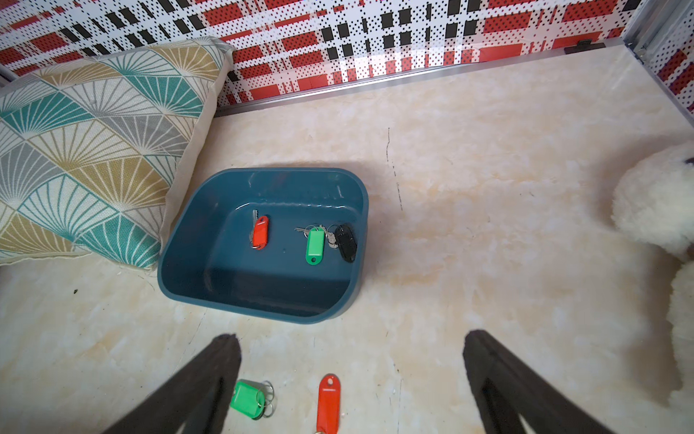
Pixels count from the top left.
The separation between the fingertips and the boxed black key @ x=345, y=242 measures 21.9 cm.
The forward offset of the boxed red key @ x=260, y=232 from the gripper's fingertips along the tool axis is 23.6 cm.
Aligning the TCP with the boxed green key @ x=314, y=246 requires a shift to the left.
The lateral offset of the boxed red key @ x=260, y=232 from the gripper fingertips is 12.9 cm left.
The gripper's remaining advance to be level with the boxed green key @ x=314, y=246 is 20.6 cm.
